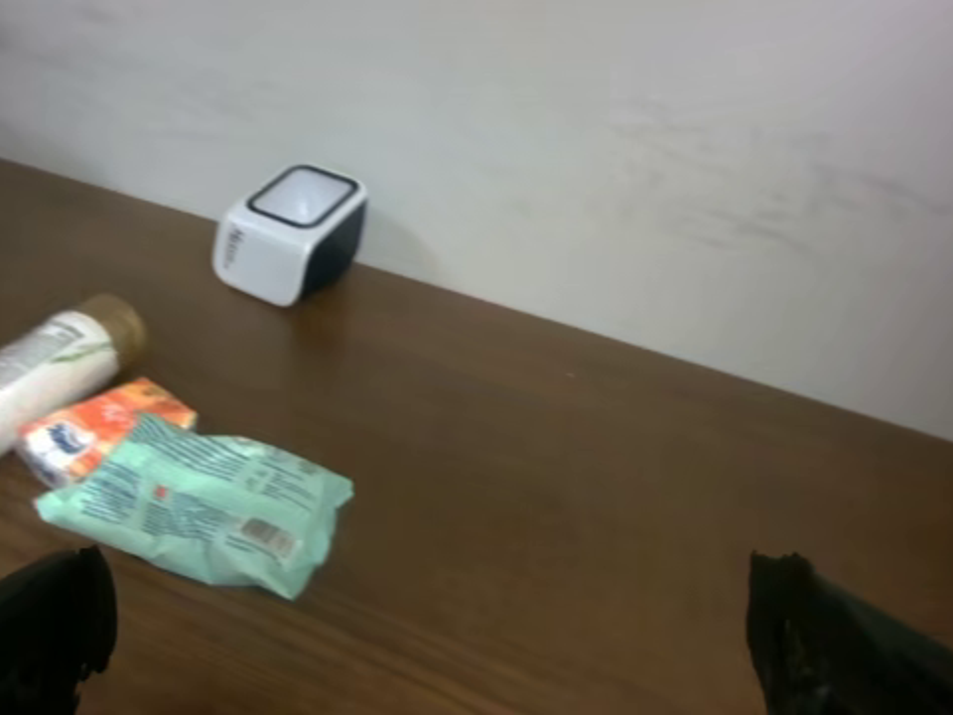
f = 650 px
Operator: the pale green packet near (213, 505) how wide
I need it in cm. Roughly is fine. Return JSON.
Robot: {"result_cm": 6}
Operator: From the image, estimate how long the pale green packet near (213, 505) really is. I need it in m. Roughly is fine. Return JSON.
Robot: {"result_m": 0.11}
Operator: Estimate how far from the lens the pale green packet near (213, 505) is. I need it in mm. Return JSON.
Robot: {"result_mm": 290}
